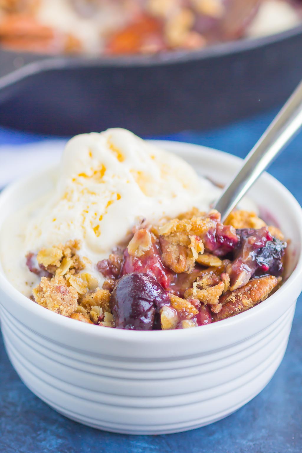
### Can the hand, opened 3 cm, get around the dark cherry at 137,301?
Yes

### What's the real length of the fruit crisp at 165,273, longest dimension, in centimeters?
Approx. 8.7 cm

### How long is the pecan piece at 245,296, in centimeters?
Approx. 2.6 cm

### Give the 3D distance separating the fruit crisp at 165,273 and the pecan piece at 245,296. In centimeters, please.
Approx. 2.9 cm

